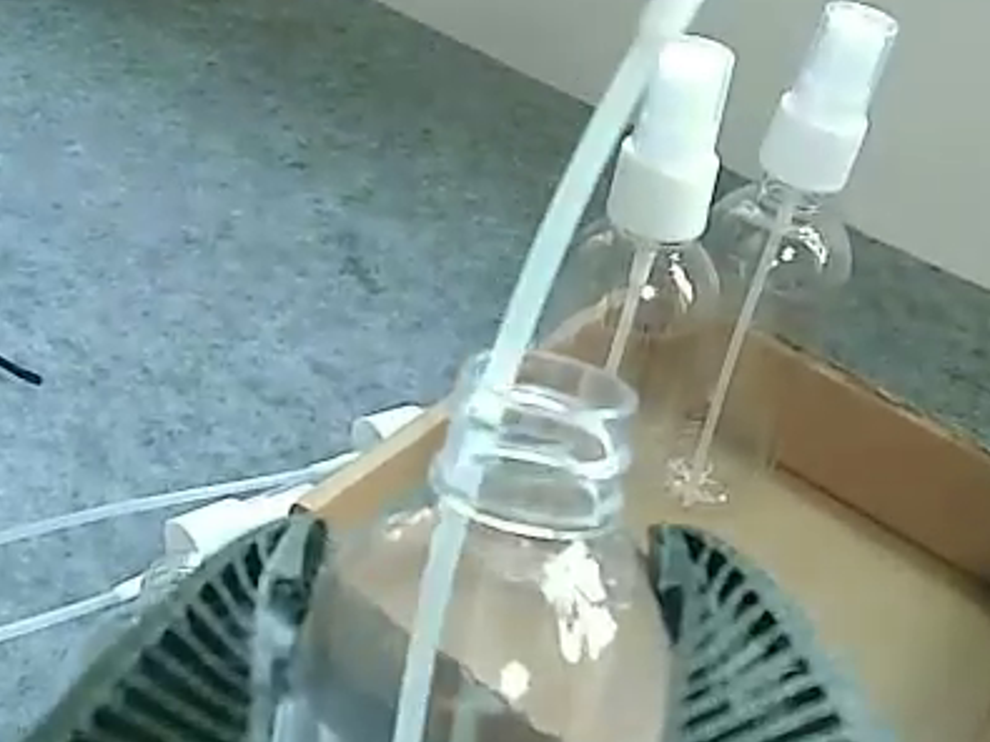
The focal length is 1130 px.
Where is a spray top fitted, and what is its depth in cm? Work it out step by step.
Location: (813, 141)
Edge pixels: (795, 185), (868, 7)
Apparent size = sqrt((868 - 795)**2 + (185 - 7)**2) = 192 px
True size ~ 4.4 cm
Distance from the camera = focal length * true size / apparent size = 1130 * 4.4 / 192 = 25.9 cm
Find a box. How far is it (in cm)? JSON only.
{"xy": [946, 567], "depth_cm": 32.6}
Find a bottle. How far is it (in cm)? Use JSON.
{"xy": [780, 236], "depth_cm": 28.7}
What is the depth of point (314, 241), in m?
0.41
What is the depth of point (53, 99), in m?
0.46
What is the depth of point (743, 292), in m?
0.29
